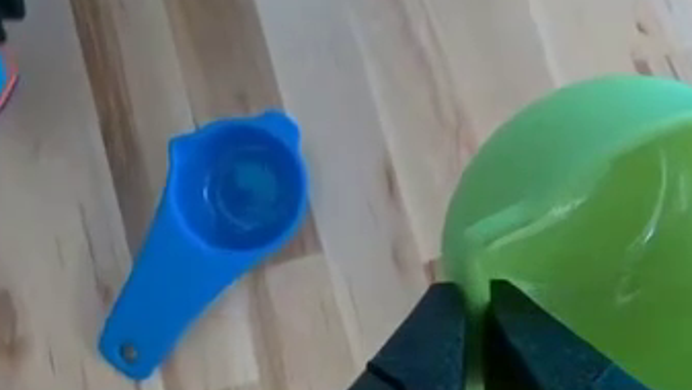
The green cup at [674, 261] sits 5.1 inches from the camera.
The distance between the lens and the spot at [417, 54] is 13.2 inches.
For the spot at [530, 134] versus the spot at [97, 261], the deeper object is the spot at [97, 261].
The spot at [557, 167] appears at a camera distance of 4.1 inches.
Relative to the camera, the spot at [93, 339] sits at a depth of 12.7 inches.
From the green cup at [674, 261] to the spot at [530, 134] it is 1.7 inches.
